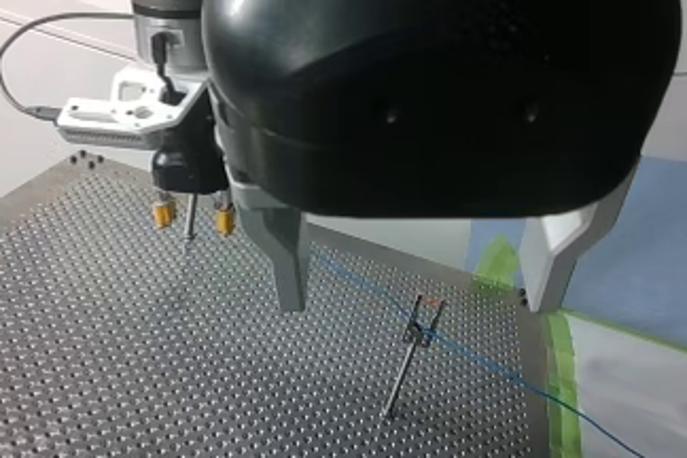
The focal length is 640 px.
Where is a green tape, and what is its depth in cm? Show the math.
Position in the image: (499, 261)
Endpoints: (492, 285), (504, 237)
Span in the image = sqrt((504 - 492)**2 + (285 - 237)**2) = 49 px
True span ~ 8.3 cm
Distance = focal length * true span / span in the image = 640 * 8.3 / 49 = 108.4 cm
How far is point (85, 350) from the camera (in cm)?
70.3
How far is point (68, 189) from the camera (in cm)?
97.3
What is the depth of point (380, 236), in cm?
158.9
